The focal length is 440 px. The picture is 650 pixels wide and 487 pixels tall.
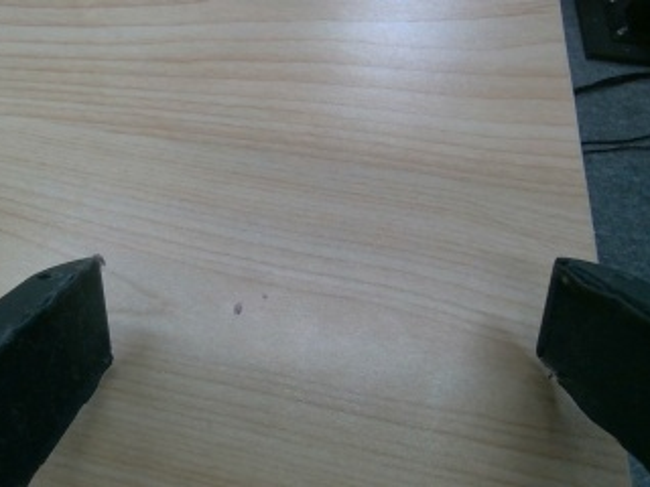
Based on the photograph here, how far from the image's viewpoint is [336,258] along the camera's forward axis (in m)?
0.111

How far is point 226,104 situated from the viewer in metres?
0.133

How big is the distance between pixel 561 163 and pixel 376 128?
2.04 inches

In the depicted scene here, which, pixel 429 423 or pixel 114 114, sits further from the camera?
pixel 114 114

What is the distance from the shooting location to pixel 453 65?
5.71 inches

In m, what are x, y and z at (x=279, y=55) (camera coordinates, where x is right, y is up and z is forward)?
(-0.015, 0.062, 0.144)

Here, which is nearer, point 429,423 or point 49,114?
point 429,423

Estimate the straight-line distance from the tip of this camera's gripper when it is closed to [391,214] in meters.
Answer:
0.024

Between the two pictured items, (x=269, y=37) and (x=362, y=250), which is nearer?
(x=362, y=250)

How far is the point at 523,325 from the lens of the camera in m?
0.105

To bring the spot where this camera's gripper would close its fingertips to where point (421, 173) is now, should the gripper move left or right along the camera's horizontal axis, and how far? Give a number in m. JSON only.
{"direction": "right", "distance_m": 0.028}

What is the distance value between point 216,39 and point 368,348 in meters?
0.114

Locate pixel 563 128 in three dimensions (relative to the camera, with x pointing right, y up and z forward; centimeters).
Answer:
(6.9, 3.3, 13.4)

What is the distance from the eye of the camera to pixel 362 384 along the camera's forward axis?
3.82 inches

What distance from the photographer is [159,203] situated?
0.115 metres

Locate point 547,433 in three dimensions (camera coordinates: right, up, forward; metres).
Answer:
(0.045, -0.039, 0.095)

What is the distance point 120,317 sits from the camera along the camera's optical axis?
0.329 ft

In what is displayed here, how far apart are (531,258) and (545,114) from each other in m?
0.050

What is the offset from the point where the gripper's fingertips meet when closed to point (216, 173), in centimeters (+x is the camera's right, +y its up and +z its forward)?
(-2.9, 2.6, 0.8)

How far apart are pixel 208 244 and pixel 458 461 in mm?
74

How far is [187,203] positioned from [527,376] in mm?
91

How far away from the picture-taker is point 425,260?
0.112 m

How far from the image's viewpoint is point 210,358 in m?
0.097

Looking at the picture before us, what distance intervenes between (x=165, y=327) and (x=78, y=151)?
2.44 inches

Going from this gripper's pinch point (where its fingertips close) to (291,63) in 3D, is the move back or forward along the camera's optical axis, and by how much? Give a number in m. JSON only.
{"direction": "forward", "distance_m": 0.030}
